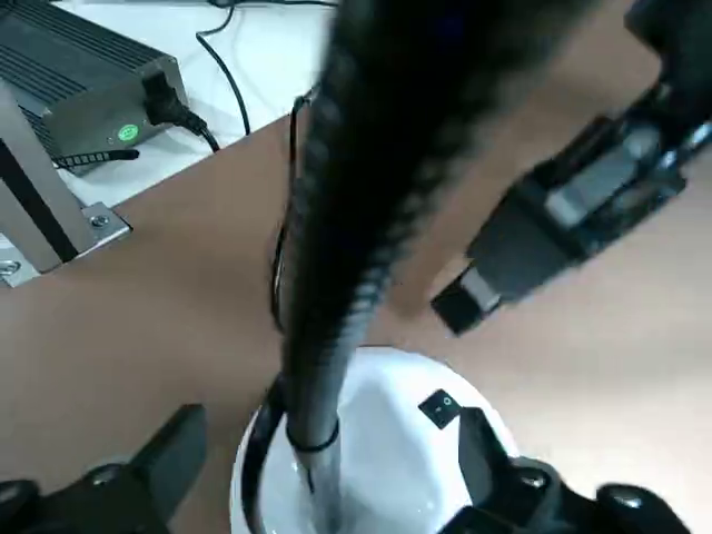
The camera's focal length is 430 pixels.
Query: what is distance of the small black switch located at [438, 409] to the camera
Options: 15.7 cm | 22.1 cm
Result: 22.1 cm
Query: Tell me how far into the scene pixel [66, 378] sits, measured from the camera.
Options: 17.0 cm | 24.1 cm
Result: 24.1 cm
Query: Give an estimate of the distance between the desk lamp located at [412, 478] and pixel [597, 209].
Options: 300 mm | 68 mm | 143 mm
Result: 143 mm
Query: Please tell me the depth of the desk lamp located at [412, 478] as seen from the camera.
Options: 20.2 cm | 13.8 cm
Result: 20.2 cm
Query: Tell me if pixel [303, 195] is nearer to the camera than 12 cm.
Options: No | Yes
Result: Yes
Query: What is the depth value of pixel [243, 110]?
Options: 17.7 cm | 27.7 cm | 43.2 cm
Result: 43.2 cm
